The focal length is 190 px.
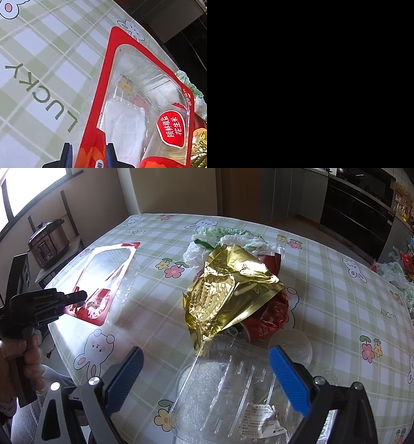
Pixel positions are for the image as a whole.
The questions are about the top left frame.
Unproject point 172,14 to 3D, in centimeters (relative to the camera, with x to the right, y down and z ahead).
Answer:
(81.8, -82.5, 200.0)

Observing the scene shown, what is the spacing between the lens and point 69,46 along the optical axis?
24.8 cm

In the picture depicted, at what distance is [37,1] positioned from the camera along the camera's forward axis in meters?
0.257

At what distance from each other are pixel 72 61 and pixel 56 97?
0.212 feet

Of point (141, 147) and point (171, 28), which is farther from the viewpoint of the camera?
point (171, 28)

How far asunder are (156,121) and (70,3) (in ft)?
0.877

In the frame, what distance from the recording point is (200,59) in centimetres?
198.5

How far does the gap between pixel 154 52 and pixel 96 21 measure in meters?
0.199

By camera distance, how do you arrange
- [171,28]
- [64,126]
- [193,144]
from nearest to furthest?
[64,126] < [193,144] < [171,28]

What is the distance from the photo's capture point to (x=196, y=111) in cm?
30.6

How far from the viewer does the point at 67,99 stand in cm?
19.7

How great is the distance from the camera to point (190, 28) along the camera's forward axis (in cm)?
193.7

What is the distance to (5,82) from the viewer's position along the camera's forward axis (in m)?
0.156

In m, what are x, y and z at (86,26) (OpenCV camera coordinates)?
(-0.027, -0.099, 0.309)

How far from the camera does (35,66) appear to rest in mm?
191

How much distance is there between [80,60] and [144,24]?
2.063 meters

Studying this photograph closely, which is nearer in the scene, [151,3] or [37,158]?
[37,158]
